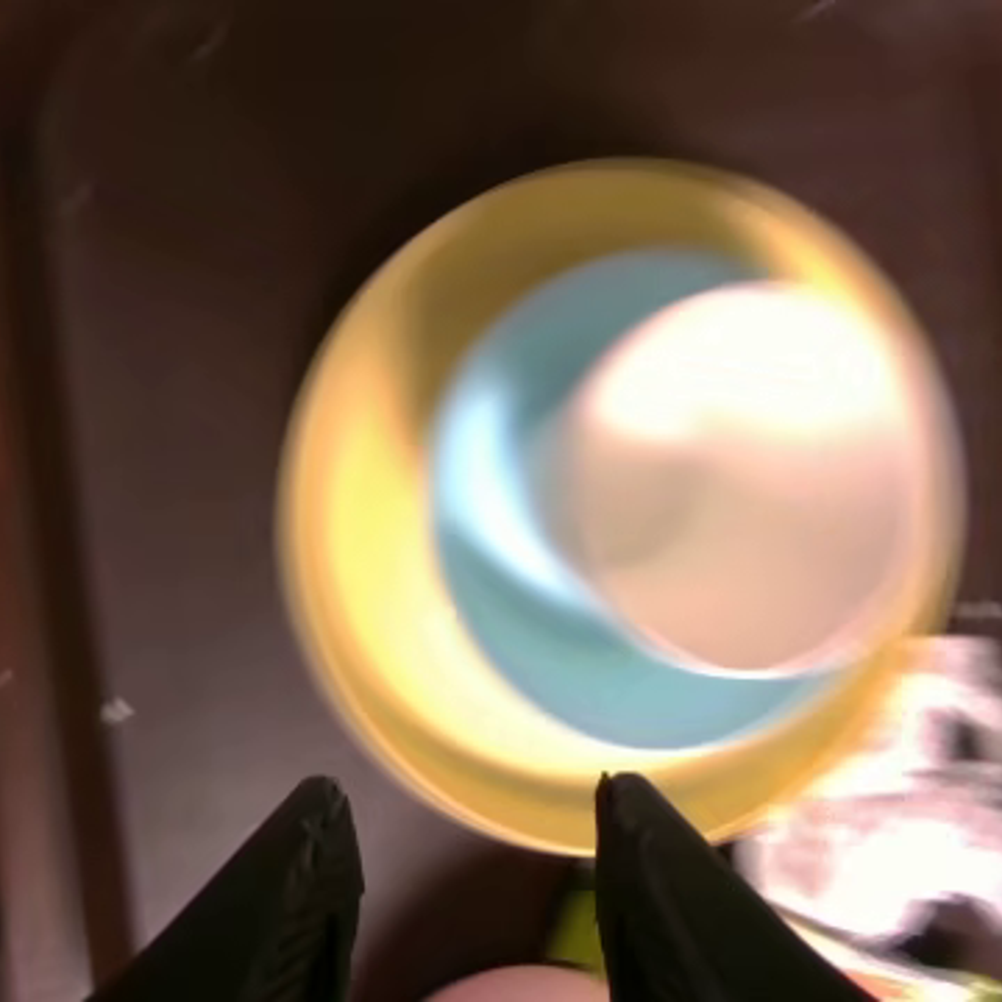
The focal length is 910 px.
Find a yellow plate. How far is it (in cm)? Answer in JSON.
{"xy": [466, 741], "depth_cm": 24.4}
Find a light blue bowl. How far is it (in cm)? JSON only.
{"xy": [608, 296], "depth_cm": 23.2}
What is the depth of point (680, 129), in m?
0.258
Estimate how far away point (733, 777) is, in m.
0.254
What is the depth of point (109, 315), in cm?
23.4
